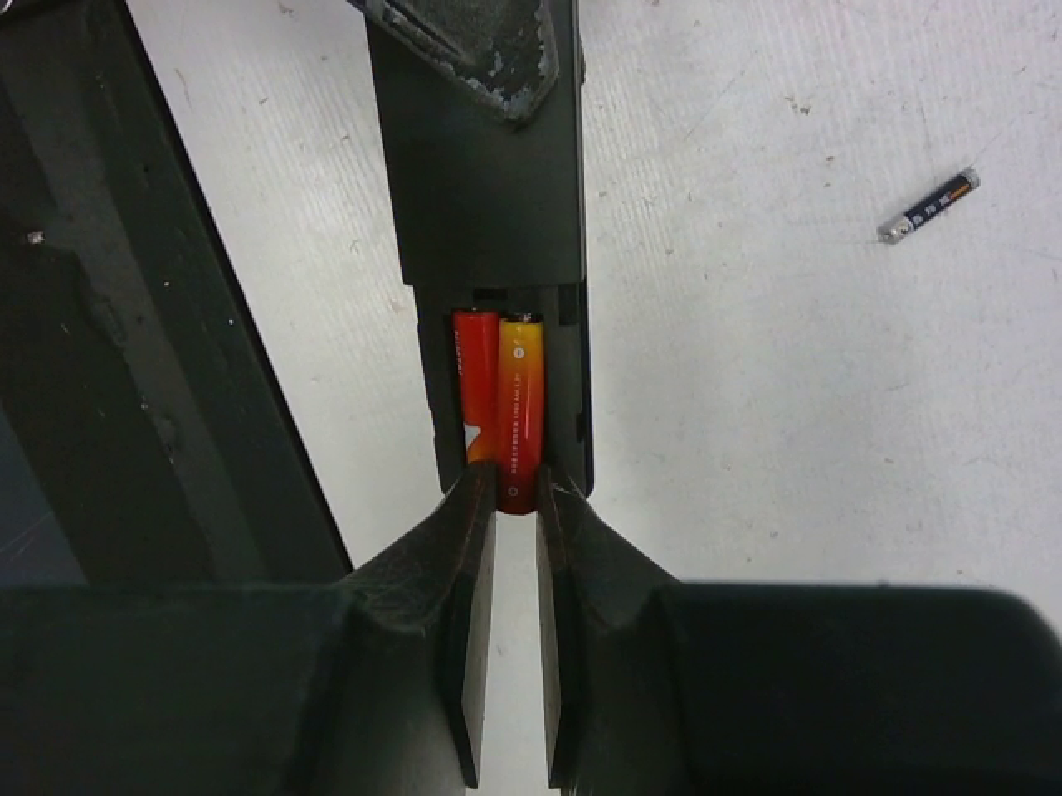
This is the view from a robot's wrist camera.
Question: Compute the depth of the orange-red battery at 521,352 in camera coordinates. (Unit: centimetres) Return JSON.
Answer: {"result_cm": 13.5}

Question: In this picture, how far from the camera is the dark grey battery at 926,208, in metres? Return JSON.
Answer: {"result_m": 0.278}

